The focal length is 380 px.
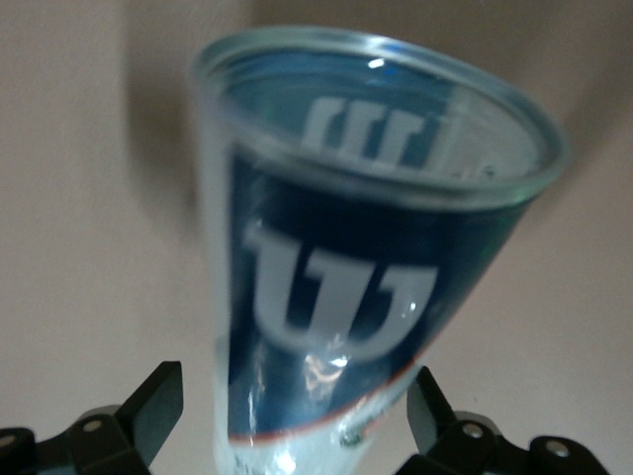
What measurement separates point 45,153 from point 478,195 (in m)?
0.144

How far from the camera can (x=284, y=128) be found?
112 millimetres

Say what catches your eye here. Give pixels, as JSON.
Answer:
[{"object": "clear ball can", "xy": [366, 247]}]

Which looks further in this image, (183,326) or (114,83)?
(183,326)

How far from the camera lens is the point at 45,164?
5.18 inches

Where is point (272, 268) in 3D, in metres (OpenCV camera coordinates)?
(-0.015, 0.009, 0.122)

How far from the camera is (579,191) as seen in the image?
0.435 ft

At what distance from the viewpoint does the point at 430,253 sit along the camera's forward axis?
0.416 ft

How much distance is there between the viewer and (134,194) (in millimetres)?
139

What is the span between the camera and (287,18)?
100mm

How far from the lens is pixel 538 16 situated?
98mm

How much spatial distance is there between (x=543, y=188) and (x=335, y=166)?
0.249ft

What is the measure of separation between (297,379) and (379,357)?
0.107ft

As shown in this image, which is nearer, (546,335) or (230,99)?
(230,99)

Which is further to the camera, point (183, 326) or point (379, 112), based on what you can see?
point (183, 326)

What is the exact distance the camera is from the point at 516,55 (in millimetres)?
105

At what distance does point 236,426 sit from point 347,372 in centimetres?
5.1

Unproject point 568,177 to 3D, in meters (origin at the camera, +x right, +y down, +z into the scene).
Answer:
(0.085, -0.022, 0.129)
